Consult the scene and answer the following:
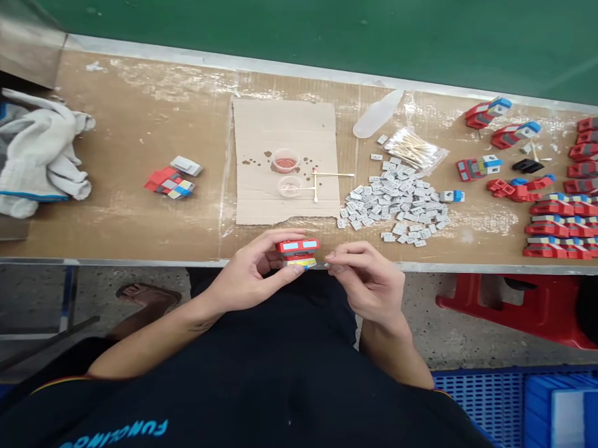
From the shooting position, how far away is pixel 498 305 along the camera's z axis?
51.11 inches

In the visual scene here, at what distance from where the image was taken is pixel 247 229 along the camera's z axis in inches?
12.15

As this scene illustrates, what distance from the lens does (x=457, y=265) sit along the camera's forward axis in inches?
14.41

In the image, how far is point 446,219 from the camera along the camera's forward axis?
356 millimetres

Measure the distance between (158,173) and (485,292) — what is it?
1.712 metres

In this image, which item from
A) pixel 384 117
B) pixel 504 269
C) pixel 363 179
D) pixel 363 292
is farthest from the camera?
pixel 504 269

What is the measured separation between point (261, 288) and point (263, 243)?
62 mm

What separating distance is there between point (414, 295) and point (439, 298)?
0.470ft

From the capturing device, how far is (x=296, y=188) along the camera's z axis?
311 millimetres

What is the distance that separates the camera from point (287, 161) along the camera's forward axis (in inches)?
11.31

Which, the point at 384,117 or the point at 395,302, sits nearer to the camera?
the point at 395,302

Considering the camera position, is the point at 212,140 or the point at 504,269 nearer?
the point at 212,140

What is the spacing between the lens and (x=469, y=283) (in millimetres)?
1046

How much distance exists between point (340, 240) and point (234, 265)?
17.2cm

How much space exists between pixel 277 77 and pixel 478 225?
0.464 meters

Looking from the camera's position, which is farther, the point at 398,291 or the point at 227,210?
the point at 227,210

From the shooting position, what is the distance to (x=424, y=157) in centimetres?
34.0

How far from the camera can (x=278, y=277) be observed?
21.9 centimetres

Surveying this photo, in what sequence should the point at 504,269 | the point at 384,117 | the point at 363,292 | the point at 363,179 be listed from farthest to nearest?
the point at 504,269, the point at 363,179, the point at 384,117, the point at 363,292

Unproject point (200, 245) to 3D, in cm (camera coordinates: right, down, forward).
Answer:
(-14.5, 4.2, 30.4)

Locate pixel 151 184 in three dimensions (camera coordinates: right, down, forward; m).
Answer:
(-0.190, -0.067, 0.265)

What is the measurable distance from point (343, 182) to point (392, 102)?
14.2 centimetres

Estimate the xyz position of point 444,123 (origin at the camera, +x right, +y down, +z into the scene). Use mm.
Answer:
(249, -229, 363)
